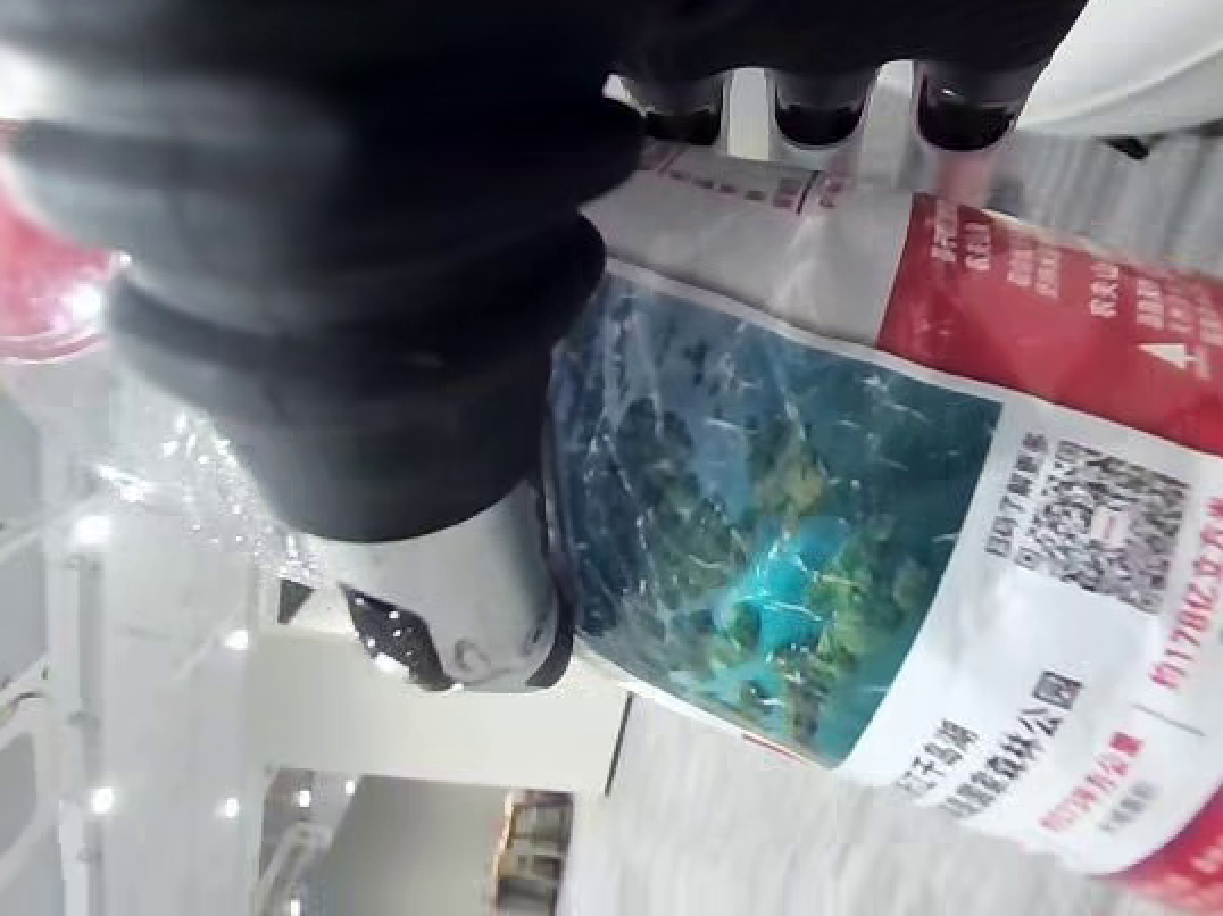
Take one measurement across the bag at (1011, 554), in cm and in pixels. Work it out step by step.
Actual size ~ 6.8 cm
Edge pixels: (935, 809), (1102, 254)
Size in pixels = sqrt((1102 - 935)**2 + (809 - 254)**2) = 580 px
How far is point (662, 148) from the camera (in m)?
0.086
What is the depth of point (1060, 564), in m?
0.064
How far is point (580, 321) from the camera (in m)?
0.081
